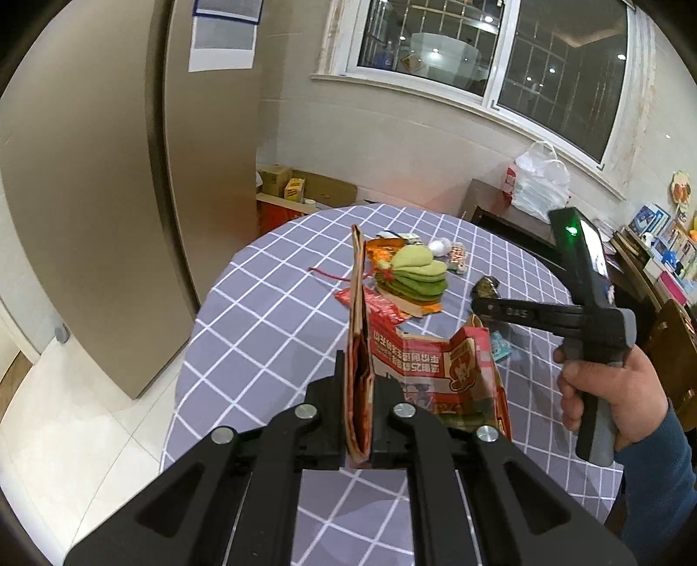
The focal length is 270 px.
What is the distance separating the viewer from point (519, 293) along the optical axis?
336 millimetres

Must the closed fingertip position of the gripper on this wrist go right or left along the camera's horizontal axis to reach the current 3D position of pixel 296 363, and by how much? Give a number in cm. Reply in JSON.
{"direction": "left", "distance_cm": 4.3}

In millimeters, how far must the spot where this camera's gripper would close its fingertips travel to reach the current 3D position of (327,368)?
86

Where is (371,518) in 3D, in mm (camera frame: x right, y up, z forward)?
(13, -148, 127)

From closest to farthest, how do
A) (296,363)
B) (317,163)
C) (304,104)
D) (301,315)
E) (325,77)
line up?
(296,363), (301,315), (325,77), (304,104), (317,163)

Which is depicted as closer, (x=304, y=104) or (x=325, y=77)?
(x=325, y=77)

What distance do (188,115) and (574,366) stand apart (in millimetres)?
934

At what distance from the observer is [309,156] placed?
127.7cm

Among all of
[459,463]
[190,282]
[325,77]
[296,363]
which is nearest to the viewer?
[459,463]

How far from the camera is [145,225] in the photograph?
56.8 cm

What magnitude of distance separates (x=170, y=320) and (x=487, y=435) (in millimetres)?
1011

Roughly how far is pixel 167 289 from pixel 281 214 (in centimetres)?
66.3

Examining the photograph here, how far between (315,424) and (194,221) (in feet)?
2.980

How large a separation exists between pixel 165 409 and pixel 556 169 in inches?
65.09

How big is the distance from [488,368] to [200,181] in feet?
2.972

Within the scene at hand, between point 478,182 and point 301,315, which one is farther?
point 478,182

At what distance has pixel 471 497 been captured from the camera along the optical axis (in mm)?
52

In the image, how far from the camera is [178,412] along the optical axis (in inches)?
6.09

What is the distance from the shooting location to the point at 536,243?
2.377 feet

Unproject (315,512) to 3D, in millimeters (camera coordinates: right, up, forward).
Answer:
(-23, -141, 126)

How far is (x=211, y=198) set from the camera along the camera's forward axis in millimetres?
809

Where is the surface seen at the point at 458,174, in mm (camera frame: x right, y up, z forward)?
(489, 529, 1071)

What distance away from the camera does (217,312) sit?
23.0cm

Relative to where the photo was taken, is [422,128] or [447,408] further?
[422,128]

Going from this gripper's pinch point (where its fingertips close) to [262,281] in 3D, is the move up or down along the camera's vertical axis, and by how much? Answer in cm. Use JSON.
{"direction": "up", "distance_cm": 4.5}

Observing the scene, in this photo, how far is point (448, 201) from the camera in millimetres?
1166

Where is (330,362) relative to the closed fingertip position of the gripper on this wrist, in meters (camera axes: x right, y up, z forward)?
(-0.016, -0.024, 0.084)
